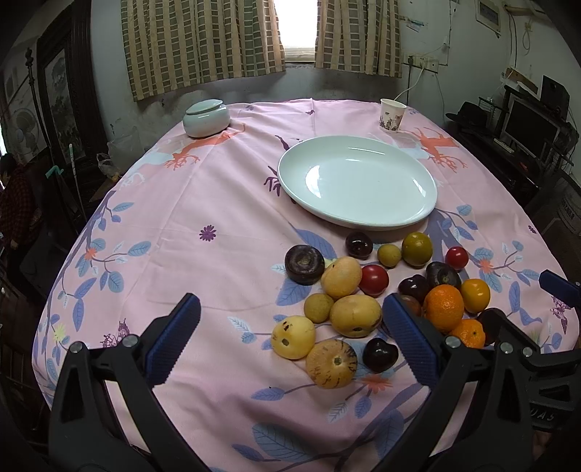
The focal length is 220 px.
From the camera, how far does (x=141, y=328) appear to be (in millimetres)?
185

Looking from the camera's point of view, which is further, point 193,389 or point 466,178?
point 466,178

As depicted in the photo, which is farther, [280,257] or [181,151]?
[181,151]

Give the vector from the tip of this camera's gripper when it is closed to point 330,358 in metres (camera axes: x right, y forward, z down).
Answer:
(0.031, 0.017, 0.062)

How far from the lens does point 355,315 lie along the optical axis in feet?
0.537

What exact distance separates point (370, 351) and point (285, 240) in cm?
16.3

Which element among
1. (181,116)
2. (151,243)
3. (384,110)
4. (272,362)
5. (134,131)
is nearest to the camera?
(272,362)

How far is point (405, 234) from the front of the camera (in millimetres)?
271

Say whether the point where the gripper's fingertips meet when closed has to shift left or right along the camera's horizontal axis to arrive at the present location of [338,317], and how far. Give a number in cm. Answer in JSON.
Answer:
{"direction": "right", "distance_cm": 3.9}

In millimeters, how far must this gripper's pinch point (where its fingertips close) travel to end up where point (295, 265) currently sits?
97

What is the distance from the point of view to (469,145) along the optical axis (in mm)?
871

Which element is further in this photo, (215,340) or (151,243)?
(151,243)

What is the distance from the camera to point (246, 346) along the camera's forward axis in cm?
18.2

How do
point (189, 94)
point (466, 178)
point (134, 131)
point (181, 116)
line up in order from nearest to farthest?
1. point (466, 178)
2. point (134, 131)
3. point (189, 94)
4. point (181, 116)

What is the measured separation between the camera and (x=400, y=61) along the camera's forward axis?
0.805 m

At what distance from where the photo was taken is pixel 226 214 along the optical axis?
1.030ft

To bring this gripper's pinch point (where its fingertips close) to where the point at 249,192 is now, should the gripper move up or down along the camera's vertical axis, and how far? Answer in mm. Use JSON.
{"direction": "up", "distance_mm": 93}

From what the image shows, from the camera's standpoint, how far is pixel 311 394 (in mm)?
145

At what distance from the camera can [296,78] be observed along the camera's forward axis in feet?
3.330

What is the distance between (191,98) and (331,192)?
121.2 centimetres

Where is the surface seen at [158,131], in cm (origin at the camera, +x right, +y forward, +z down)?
(-86.2, 117.1, -64.3)

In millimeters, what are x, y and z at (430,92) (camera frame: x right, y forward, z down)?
(861, 976, -847)

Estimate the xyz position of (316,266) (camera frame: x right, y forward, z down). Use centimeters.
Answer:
(2.6, 22.5, 3.7)

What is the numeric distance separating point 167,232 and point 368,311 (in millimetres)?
282

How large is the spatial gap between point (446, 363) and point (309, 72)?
1300 mm

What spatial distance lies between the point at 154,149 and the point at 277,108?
405mm

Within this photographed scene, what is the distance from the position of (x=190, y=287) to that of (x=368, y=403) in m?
0.215
